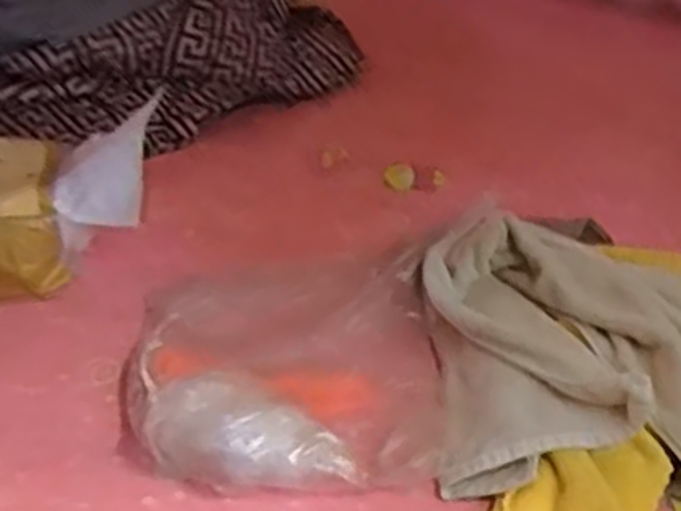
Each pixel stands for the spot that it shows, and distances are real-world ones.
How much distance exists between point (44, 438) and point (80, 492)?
7.0 cm

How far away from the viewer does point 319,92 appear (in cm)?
129.0

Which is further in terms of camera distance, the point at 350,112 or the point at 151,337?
the point at 350,112

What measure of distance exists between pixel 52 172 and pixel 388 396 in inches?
15.02

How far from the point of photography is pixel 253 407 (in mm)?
785

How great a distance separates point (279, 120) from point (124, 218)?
0.31 m

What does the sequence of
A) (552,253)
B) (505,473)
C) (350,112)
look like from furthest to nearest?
(350,112), (552,253), (505,473)

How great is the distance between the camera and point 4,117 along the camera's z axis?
1.21m

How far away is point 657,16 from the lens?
141.9 cm

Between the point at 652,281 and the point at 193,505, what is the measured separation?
0.44 metres

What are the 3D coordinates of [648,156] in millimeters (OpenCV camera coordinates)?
(376, -128, 1147)

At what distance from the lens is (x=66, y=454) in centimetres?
83.6

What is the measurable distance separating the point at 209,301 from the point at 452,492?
31.7cm

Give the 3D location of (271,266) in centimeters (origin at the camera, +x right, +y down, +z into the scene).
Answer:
(-6.2, 1.3, 101.1)

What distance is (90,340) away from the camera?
95.2 cm

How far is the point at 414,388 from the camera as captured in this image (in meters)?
0.82

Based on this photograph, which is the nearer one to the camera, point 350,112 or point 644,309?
point 644,309

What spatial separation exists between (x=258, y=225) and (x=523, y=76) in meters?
0.47

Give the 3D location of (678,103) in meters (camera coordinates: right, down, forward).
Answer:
(0.452, -0.212, 1.250)

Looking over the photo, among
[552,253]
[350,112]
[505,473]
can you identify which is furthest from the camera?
[350,112]

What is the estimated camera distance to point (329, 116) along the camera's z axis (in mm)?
1222

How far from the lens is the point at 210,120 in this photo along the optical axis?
1.22m

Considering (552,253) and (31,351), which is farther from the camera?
(31,351)
